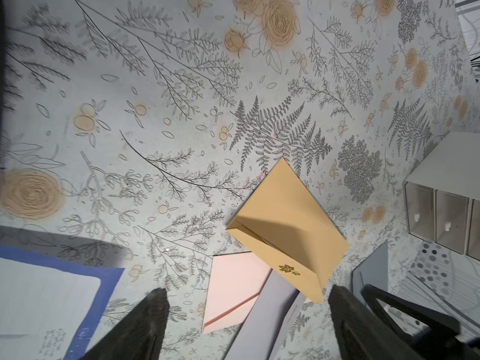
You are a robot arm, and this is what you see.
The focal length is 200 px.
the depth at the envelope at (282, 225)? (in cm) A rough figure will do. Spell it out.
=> Twenty-eight centimetres
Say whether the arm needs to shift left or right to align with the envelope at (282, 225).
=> Right
